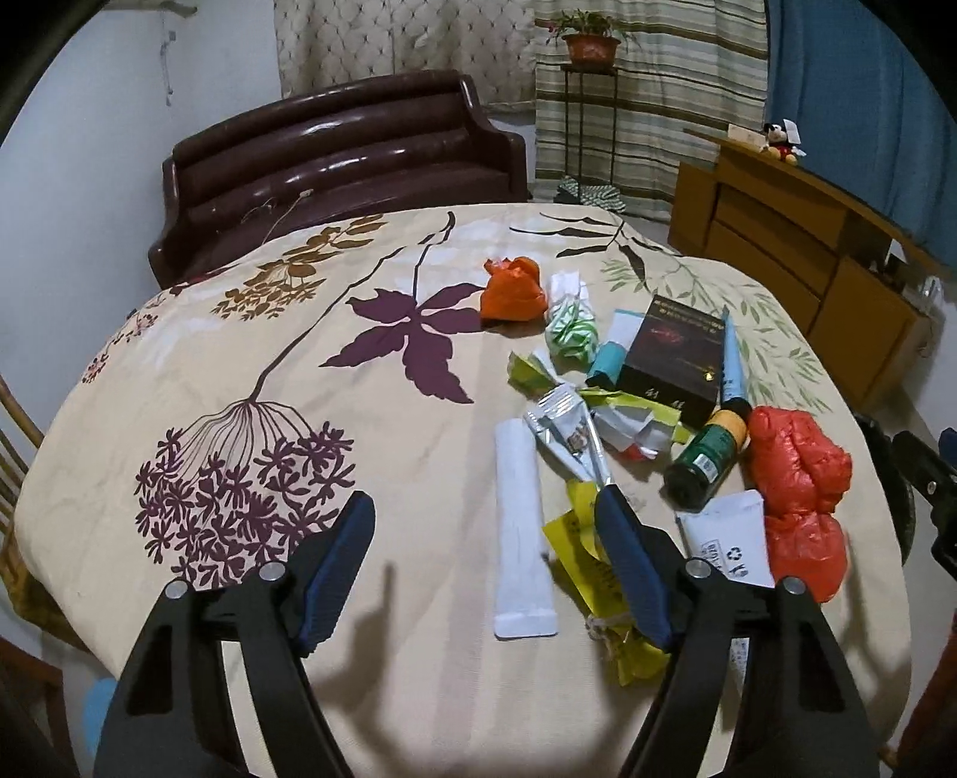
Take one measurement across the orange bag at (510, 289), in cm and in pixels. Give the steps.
Physical span ~ 3.6 cm
Opposite edges: (485, 290), (543, 289)
Span in the image = sqrt((543 - 485)**2 + (290 - 289)**2) = 58 px
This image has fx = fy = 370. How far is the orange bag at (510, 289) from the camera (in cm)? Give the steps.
Depth = focal length * physical span / span in the image = 370 * 3.6 / 58 = 23.0 cm
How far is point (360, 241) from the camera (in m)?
0.405
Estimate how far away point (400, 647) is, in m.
0.112
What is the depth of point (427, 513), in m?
0.151
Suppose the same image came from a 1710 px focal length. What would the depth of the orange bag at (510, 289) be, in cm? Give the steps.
Depth = focal length * physical span / span in the image = 1710 * 3.6 / 58 = 106.1 cm
